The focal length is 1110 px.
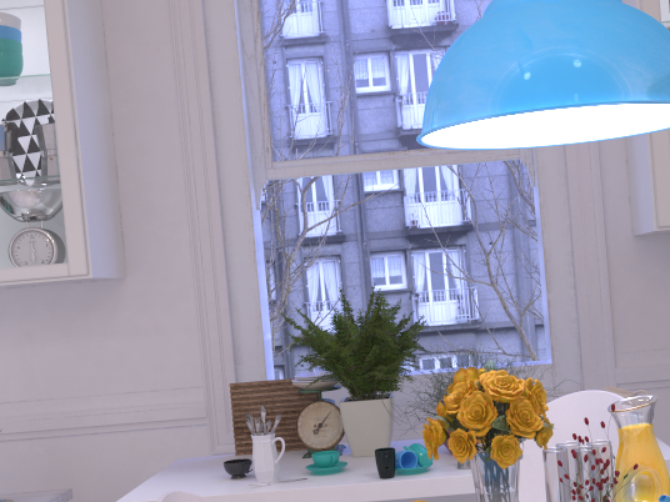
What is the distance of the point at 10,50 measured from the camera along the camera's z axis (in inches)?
144

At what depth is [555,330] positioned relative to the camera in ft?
12.8

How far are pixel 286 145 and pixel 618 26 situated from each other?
2.28 m

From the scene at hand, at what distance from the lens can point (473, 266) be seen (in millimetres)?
7209

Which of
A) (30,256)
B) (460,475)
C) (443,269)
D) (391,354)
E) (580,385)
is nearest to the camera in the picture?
(460,475)

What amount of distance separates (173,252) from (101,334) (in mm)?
385

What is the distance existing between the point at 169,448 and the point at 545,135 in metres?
2.11

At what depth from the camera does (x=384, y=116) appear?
4080mm

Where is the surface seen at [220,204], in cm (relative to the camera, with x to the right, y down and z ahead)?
(-40, -16, 400)

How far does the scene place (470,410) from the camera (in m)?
1.95

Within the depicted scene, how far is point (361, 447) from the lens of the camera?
10.9 ft

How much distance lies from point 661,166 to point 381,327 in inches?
40.8

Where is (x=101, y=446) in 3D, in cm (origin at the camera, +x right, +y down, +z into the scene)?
(-83, 70, 399)

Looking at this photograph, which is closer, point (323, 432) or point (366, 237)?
point (323, 432)

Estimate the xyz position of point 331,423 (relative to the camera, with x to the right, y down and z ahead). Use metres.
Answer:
(-0.01, 0.54, 3.46)

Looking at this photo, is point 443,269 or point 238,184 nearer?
point 238,184

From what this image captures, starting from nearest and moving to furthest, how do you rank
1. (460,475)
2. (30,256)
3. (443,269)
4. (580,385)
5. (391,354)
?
(460,475)
(391,354)
(30,256)
(580,385)
(443,269)

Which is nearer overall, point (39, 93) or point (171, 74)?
point (39, 93)

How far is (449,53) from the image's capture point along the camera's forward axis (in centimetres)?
208

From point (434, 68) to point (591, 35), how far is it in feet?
7.14

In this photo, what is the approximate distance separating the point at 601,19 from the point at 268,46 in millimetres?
2323

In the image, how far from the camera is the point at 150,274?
13.1 feet

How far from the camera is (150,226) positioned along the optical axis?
13.1 feet
